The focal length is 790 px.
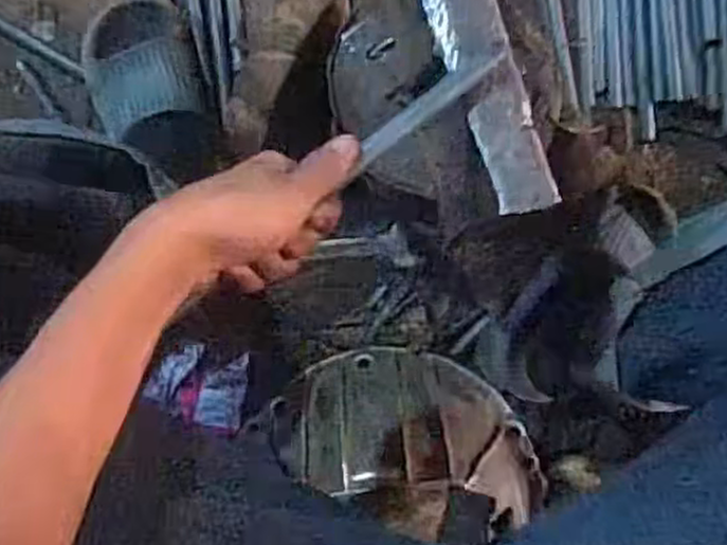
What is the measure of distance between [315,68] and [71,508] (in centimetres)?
43.3

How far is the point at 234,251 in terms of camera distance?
1.364 feet

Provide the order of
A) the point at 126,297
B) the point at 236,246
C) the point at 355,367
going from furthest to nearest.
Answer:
1. the point at 355,367
2. the point at 236,246
3. the point at 126,297

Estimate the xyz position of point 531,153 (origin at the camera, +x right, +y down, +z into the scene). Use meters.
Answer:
(0.105, -0.075, 0.492)

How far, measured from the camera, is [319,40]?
0.663m

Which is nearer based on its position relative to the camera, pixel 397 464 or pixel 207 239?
pixel 207 239

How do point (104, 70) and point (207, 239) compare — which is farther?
point (104, 70)

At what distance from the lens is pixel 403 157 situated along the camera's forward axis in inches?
32.35

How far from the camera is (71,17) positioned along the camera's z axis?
32.05 inches

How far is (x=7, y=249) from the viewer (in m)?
0.525

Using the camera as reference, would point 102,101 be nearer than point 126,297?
No

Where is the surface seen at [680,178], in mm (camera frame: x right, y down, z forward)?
(344, -104, 852)

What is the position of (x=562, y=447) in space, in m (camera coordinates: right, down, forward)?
(0.209, 0.182, 0.848)

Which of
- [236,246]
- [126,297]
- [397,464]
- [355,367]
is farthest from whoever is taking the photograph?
[355,367]

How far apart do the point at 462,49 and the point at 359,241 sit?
0.369 meters

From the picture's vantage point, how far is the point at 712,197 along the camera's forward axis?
854 mm

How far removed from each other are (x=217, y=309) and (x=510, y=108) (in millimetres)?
446

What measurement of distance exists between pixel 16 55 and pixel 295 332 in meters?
0.410

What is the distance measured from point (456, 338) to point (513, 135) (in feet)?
1.274

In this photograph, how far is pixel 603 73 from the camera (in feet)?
2.733

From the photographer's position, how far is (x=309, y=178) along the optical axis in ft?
1.411

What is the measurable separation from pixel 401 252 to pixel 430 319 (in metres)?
0.077

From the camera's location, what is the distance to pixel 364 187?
822 mm
